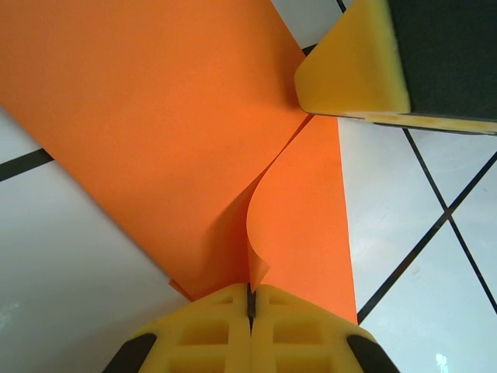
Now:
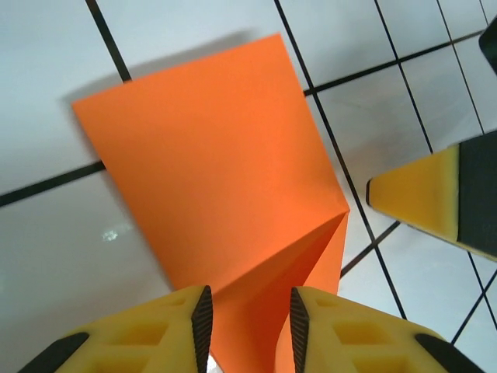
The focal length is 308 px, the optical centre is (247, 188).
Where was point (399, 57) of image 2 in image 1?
out of view
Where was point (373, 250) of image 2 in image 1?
[446, 221]
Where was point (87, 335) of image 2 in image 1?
on the gripper
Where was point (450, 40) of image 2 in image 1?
out of view
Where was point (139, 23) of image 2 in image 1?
out of view
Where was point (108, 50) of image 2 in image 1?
out of view
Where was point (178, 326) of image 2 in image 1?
on the gripper
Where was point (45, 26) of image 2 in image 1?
out of view
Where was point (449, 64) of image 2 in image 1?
out of view
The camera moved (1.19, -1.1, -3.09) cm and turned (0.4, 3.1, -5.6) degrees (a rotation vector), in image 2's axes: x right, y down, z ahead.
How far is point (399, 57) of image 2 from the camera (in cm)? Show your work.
Match in image 1: out of view, so can't triangulate
Depth ≈ 23.3 cm
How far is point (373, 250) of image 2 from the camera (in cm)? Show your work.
Match in image 1: (446, 221)
Lens distortion: small
Without the rotation = (446, 221) rotated by (-0.4, -3.1, 5.6) degrees = (419, 240)
Parallax in x = 419 - 373 = 46 px
Pixels from centre = 419 - 247 = 172 px
Depth = (focal length × move right - pixels from centre × move ahead) / parallax = (308 × 1.19 - 172 × (-3.09)) / 46 = (366.52 - (-531.48)) / 46 = 898 / 46 = 19.5 cm
